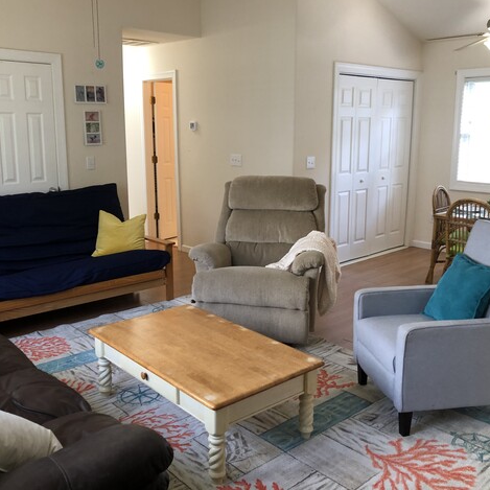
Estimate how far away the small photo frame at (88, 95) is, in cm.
486.3
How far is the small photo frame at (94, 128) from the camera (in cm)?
491.8
